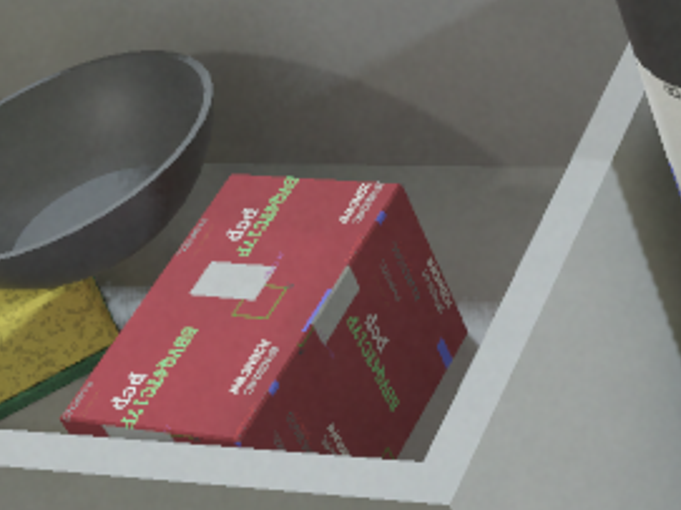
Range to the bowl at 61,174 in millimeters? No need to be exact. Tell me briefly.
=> The z-distance from the camera to the bowl at 61,174 is 791 millimetres.
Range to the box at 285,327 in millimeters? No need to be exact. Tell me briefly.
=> The z-distance from the camera to the box at 285,327 is 641 millimetres.
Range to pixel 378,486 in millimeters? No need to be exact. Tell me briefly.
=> The z-distance from the camera to pixel 378,486 is 507 millimetres.
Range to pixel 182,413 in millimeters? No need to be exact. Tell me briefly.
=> The z-distance from the camera to pixel 182,413 is 629 millimetres.
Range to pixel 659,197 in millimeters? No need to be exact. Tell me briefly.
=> The z-distance from the camera to pixel 659,197 is 595 millimetres.
